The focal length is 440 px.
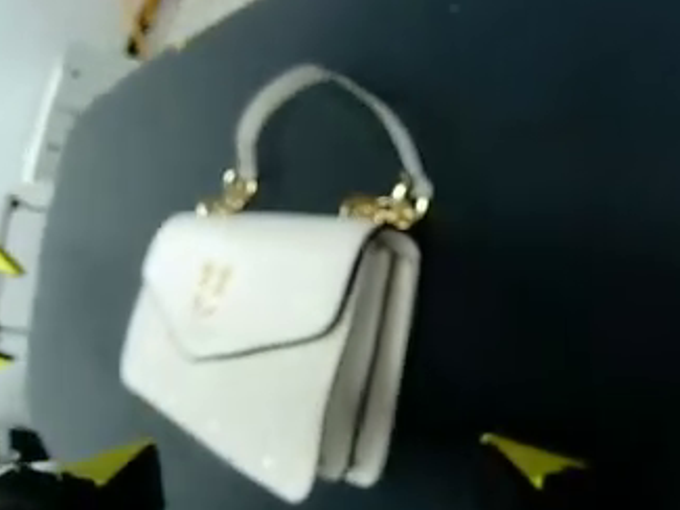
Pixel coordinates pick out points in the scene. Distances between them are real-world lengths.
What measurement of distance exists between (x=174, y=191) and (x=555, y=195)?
35.2 centimetres

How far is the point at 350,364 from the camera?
200mm

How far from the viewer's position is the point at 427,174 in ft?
0.758

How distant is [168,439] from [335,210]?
0.844ft

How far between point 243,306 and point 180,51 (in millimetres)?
418

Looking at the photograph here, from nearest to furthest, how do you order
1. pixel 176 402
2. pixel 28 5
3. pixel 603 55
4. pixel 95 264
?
pixel 603 55
pixel 176 402
pixel 95 264
pixel 28 5

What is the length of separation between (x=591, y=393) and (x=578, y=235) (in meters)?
0.068

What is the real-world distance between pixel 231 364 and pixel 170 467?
0.207 m

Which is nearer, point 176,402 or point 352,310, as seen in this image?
point 352,310

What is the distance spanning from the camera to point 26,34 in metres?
2.002

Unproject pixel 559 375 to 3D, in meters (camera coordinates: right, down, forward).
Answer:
(0.094, 0.050, 0.169)

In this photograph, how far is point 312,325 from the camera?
18.9 centimetres

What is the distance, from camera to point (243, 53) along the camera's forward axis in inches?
15.07

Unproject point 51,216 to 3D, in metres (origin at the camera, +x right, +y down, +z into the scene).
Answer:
(-0.627, -0.093, 0.824)

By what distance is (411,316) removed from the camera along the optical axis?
0.222 metres

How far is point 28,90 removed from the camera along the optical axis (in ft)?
6.924

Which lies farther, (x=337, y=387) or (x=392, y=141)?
(x=392, y=141)

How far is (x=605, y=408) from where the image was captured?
15.2cm

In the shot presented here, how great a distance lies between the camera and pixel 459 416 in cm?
19.5

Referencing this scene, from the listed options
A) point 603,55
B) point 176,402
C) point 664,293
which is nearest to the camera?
point 664,293

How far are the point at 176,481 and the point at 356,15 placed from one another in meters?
0.407

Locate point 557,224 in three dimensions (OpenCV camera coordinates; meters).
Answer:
(0.097, -0.014, 0.181)

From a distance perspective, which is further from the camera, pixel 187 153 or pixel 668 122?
pixel 187 153
